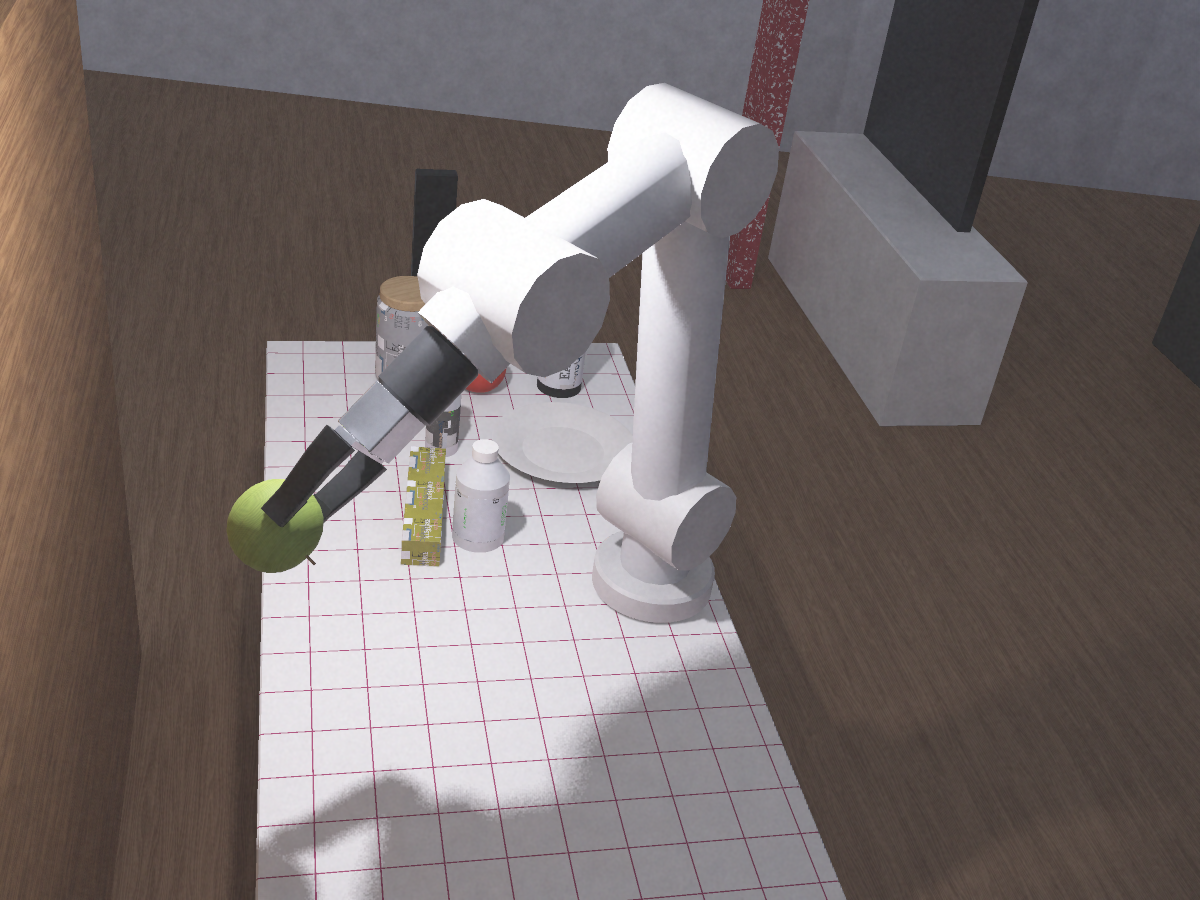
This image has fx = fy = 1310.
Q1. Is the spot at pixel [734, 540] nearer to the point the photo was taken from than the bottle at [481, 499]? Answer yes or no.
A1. No.

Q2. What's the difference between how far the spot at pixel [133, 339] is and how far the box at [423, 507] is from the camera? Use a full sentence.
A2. Measured from the camera, the spot at pixel [133, 339] sits behind the box at [423, 507] by 1.49 metres.

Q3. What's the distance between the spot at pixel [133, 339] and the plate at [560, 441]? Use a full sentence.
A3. The estimated distance from the plate at [560, 441] to the spot at pixel [133, 339] is 1.66 metres.

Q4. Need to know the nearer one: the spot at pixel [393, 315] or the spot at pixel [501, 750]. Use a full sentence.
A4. Of the spot at pixel [393, 315] and the spot at pixel [501, 750], nearest the camera position is the spot at pixel [501, 750].

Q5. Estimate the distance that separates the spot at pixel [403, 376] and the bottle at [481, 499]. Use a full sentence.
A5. The 3D distance between the spot at pixel [403, 376] and the bottle at [481, 499] comes to 0.49 metres.

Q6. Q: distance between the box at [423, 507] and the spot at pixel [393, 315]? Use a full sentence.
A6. The real-world distance between the box at [423, 507] and the spot at pixel [393, 315] is approximately 0.34 metres.

